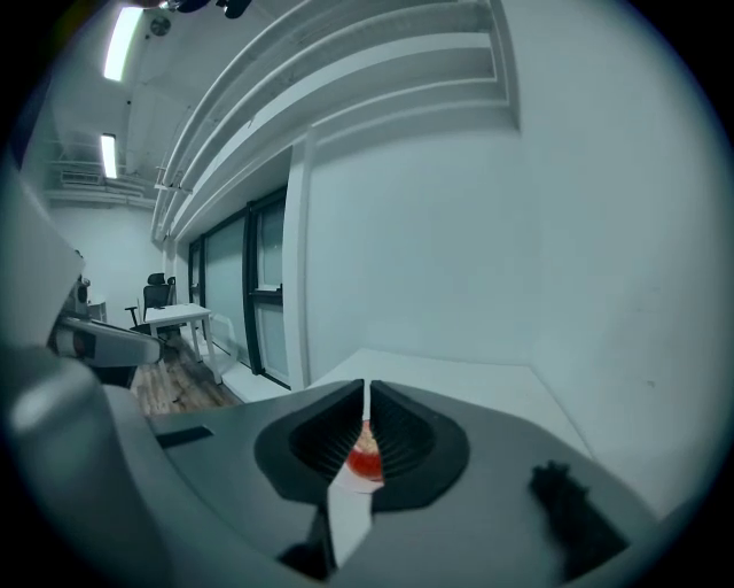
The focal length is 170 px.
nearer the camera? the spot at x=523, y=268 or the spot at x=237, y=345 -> the spot at x=523, y=268
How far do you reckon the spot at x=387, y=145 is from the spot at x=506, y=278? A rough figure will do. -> 68 cm
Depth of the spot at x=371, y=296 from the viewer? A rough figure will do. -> 65 cm
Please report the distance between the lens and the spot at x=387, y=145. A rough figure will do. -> 59 cm
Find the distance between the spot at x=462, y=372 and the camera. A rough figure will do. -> 45 cm
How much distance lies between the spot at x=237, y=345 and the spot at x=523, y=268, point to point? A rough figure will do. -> 253 cm
